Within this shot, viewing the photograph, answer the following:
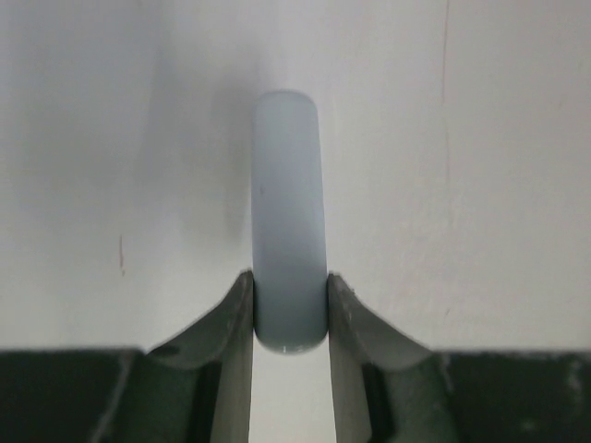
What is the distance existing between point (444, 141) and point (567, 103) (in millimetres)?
73

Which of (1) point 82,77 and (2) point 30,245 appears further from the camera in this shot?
(2) point 30,245

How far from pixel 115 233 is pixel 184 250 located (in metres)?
0.042

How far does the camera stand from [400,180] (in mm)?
213

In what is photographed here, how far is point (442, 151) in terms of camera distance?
0.210 metres

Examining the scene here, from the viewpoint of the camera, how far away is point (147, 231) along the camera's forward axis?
0.216 meters

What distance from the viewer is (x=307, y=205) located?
0.143 m

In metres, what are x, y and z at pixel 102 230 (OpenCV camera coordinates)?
(-0.117, 0.004, 0.214)

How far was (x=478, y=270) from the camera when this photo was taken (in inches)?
8.98

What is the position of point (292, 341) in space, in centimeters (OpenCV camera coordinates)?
(-0.2, 4.3, 13.0)

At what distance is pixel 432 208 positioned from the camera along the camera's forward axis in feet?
0.714

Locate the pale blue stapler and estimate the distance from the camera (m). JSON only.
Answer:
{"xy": [289, 221], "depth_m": 0.140}

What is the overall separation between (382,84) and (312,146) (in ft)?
0.253

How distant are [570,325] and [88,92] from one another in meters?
0.332

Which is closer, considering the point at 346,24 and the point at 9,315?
the point at 346,24

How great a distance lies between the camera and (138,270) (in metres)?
0.221

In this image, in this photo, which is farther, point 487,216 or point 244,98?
point 487,216

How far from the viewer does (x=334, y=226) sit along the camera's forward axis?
0.219 meters
